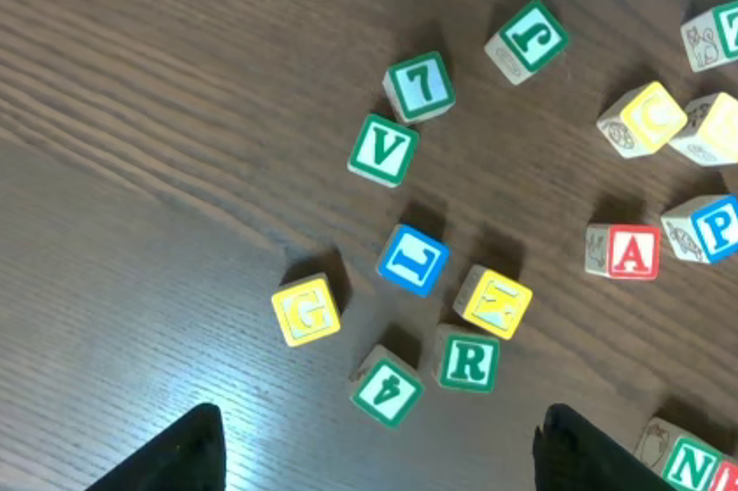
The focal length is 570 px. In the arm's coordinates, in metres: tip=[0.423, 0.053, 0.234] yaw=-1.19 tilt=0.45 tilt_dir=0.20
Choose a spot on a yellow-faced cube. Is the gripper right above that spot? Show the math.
Yellow-faced cube: pixel (304, 304)
Going straight down, the gripper lands at: (336, 288)
Offset right in the picture ≈ -0.018 m
Offset up in the picture ≈ -0.006 m
Picture right, in the arm's axes = (cos(yaw), sin(yaw)) = (cos(-1.19), sin(-1.19)) = (0.372, -0.928)
Picture up, in the arm's axes = (-sin(yaw), cos(yaw)) = (0.928, 0.372)
Move = offset right × picture right + offset up × picture up = -0.018 × (0.372, -0.928) + (-0.006) × (0.928, 0.372) = (-0.012, 0.014) m
Target = tip + move = (0.423, 0.053) + (-0.012, 0.014) = (0.411, 0.067) m
Length of the move = √((-0.012)² + 0.014²) = 0.018 m
Lined up (within 0.02 m)? 0.018 < 0.02, so yes
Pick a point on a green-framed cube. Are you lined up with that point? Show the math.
Green-framed cube: pixel (384, 148)
Going straight down, the gripper lands at: (336, 288)
Offset right in the picture ≈ 0.024 m
Offset up in the picture ≈ 0.079 m
Picture right, in the arm's axes = (cos(yaw), sin(yaw)) = (cos(-1.19), sin(-1.19)) = (0.372, -0.928)
Picture up, in the arm's axes = (-sin(yaw), cos(yaw)) = (0.928, 0.372)
Move = offset right × picture right + offset up × picture up = 0.024 × (0.372, -0.928) + 0.079 × (0.928, 0.372) = (0.082, 0.007) m
Target = tip + move = (0.423, 0.053) + (0.082, 0.007) = (0.505, 0.060) m
Length of the move = √(0.082² + 0.007²) = 0.082 m
Lined up (within 0.02 m)? 0.082 ≥ 0.02, so no
